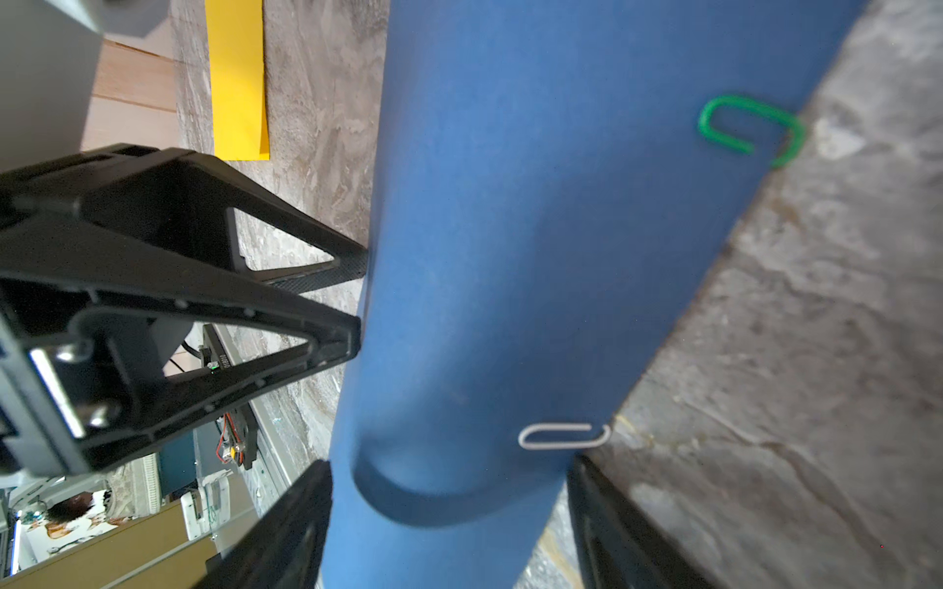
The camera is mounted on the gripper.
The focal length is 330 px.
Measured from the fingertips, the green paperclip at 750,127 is ten centimetres away.
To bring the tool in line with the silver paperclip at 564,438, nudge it right.
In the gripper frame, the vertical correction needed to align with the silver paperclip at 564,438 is one centimetre up.
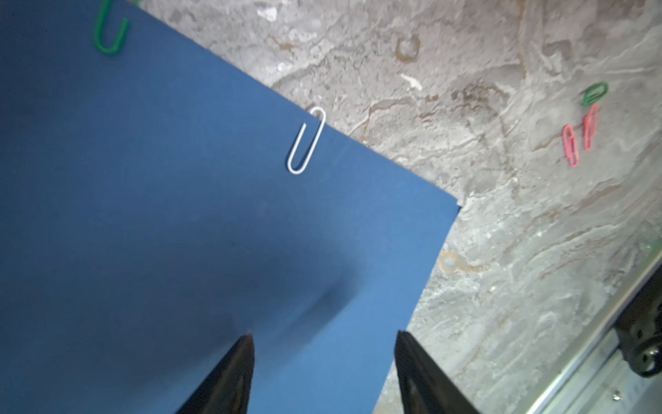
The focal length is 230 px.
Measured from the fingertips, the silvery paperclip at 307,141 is eight centimetres away.
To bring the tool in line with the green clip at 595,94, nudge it right.
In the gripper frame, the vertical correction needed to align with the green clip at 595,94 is eight centimetres up.
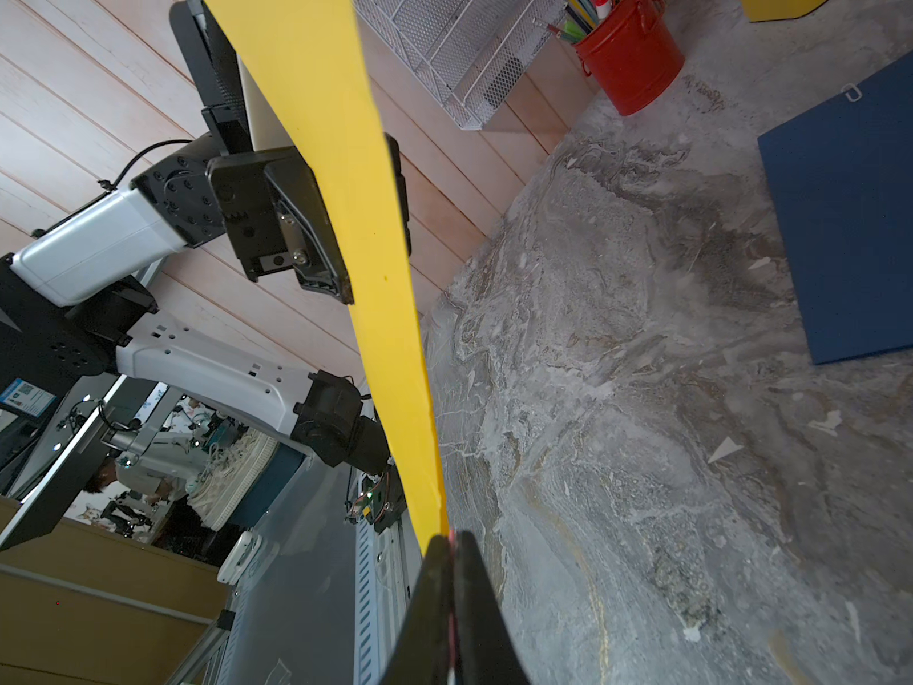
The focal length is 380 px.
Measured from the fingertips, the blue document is thirty-three centimetres away.
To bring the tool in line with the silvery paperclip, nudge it right.
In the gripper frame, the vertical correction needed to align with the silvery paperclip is eleven centimetres up.
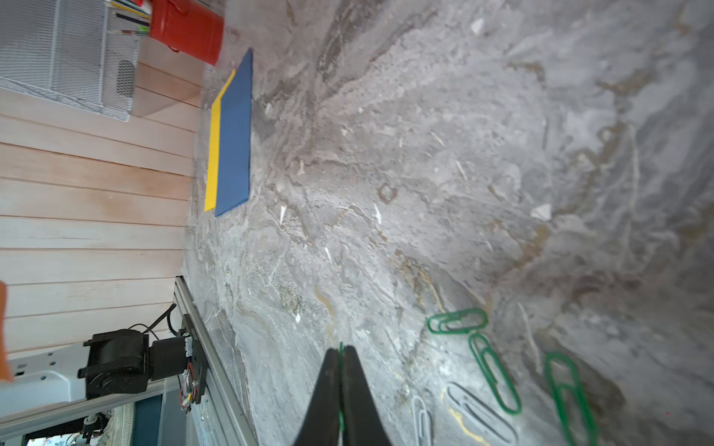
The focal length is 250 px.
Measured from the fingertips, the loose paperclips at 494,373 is six centimetres away.
